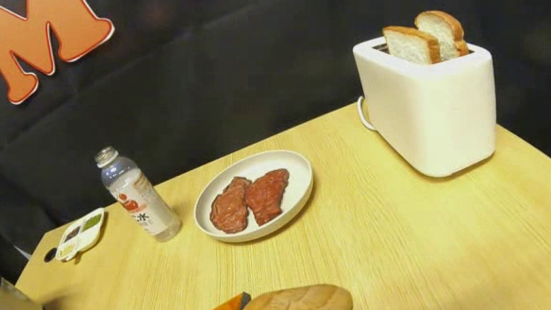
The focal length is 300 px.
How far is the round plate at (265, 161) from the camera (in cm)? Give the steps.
Physical size ≈ 20.7 cm
Edge pixels: (198, 225), (311, 168)
Size in the image = √((311 − 198)² + (225 − 168)²) = 127 px
Distance = focal length × physical size / size in the image = 300 × 20.7 / 127 = 48.9 cm
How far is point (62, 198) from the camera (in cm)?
77.5
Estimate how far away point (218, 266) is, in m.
0.387
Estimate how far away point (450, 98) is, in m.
0.265
